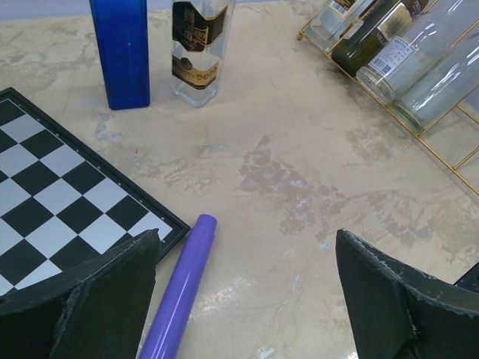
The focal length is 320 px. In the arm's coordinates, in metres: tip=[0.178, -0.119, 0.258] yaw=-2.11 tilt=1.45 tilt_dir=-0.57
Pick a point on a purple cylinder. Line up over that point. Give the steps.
Purple cylinder: pixel (181, 291)
Where the gripper would land: (200, 331)
Offset right in the image ~ -0.025 m
Offset up in the image ~ 0.033 m
Image right, in the arm's axes = (cos(yaw), sin(yaw)) = (cos(-2.11), sin(-2.11)) = (-0.513, -0.858)
Image up, in the arm's axes = (-sin(yaw), cos(yaw)) = (0.858, -0.513)
Move = offset right * image right + offset up * image up = -0.025 * (-0.513, -0.858) + 0.033 * (0.858, -0.513) = (0.041, 0.005) m
New position = tip + move = (0.178, -0.119) + (0.041, 0.005) = (0.219, -0.114) m
Length of the move = sqrt(0.041**2 + 0.005**2) = 0.041 m
Lined up before moving (within 0.02 m)? 0.041 >= 0.02, so no
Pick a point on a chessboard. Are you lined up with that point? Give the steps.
Chessboard: pixel (10, 194)
Where the gripper would land: (200, 331)
Offset right in the image ~ -0.224 m
Offset up in the image ~ 0.126 m
Image right, in the arm's axes = (cos(yaw), sin(yaw)) = (cos(-2.11), sin(-2.11)) = (-0.513, -0.858)
Image up, in the arm's axes = (-sin(yaw), cos(yaw)) = (0.858, -0.513)
Move = offset right * image right + offset up * image up = -0.224 * (-0.513, -0.858) + 0.126 * (0.858, -0.513) = (0.223, 0.128) m
New position = tip + move = (0.178, -0.119) + (0.223, 0.128) = (0.401, 0.009) m
Length of the move = sqrt(0.223**2 + 0.128**2) = 0.257 m
Lined up (within 0.02 m)? 0.257 >= 0.02, so no
